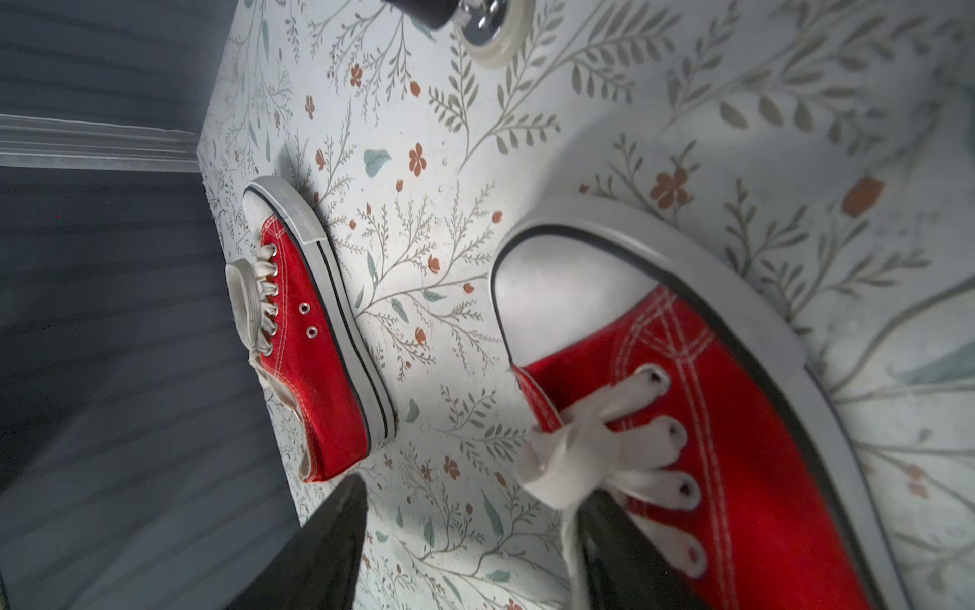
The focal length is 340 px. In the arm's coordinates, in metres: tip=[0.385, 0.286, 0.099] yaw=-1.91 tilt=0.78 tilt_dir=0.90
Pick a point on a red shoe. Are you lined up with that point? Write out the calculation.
Red shoe: pixel (292, 312)
Where the gripper would land, going straight down: (535, 442)
Error right in the picture ≈ -0.223 m
Error up in the picture ≈ -0.001 m
Picture right, in the arm's axes = (cos(yaw), sin(yaw)) = (cos(-1.91), sin(-1.91)) = (-0.333, -0.943)
Picture up, in the arm's axes = (-sin(yaw), cos(yaw)) = (0.943, -0.333)
Move = error right · picture right + error up · picture up = -0.223 · (-0.333, -0.943) + (-0.001) · (0.943, -0.333) = (0.073, 0.211) m
Goal = tip + move = (0.385, 0.286) + (0.073, 0.211) = (0.458, 0.497) m
Length of the move = √(0.073² + 0.211²) = 0.223 m
Lined up (within 0.02 m)? 0.223 ≥ 0.02, so no
